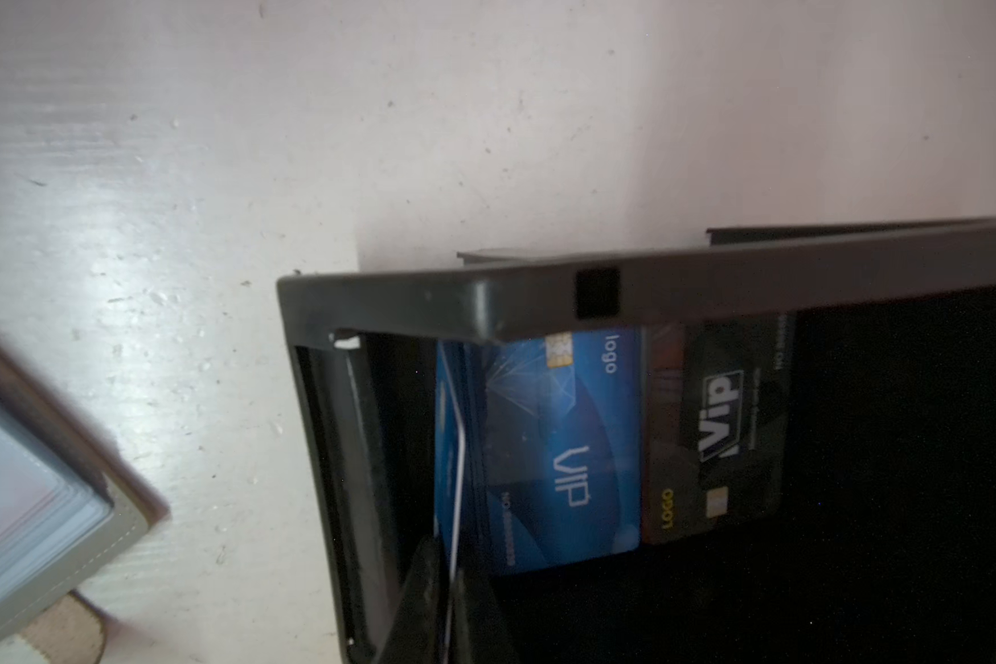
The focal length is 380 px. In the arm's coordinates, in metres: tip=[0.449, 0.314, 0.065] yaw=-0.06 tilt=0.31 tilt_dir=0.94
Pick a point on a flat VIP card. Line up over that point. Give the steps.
Flat VIP card: pixel (568, 457)
Where the gripper would land: (424, 453)
Error right in the picture ~ 0.046 m
Error up in the picture ~ 0.006 m
Picture right, in the arm's axes = (cos(yaw), sin(yaw)) = (cos(-0.06), sin(-0.06)) = (0.998, -0.060)
Picture up, in the arm's axes = (-sin(yaw), cos(yaw)) = (0.060, 0.998)
Move = error right * picture right + error up * picture up = 0.046 * (0.998, -0.060) + 0.006 * (0.060, 0.998) = (0.046, 0.003) m
Target = tip + move = (0.449, 0.314) + (0.046, 0.003) = (0.495, 0.317) m
Length of the move = sqrt(0.046**2 + 0.003**2) = 0.046 m
Lined up before the move (within 0.02 m)? 0.046 >= 0.02, so no
